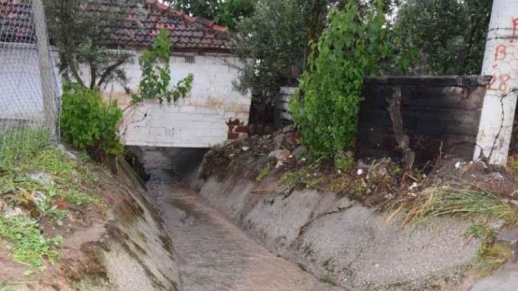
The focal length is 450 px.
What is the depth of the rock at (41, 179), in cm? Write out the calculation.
Endpoints: (30, 177), (52, 179)
Actual size: about 27.1 cm
Size in the image = sqrt((52 - 30)^2 + (179 - 177)^2) = 22 px
Distance = focal length * actual size / size in the image = 450 * 27.1 / 22 = 554.3 cm
